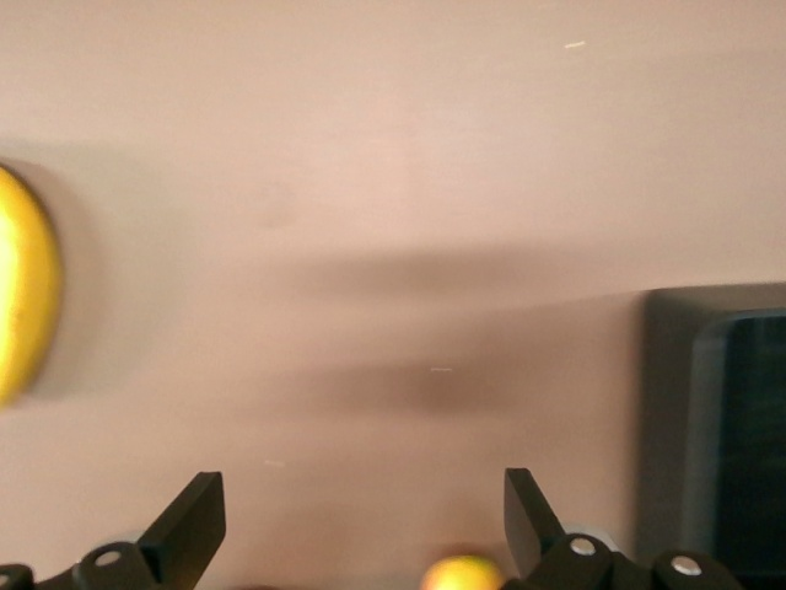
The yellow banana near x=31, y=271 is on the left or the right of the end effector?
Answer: Left for the yellow banana near x=31, y=271.
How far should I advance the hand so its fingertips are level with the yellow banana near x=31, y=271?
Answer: 0.167 m.
